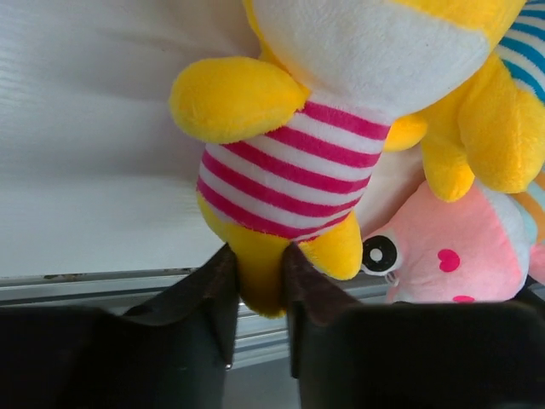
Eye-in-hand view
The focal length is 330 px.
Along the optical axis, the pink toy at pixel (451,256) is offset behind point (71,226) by 2.4 in.
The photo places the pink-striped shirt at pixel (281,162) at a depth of 4.4 in.
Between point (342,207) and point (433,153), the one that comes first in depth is point (342,207).
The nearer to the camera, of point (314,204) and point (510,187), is point (314,204).
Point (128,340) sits 1.7 in from the camera.
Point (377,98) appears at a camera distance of 4.1 in.
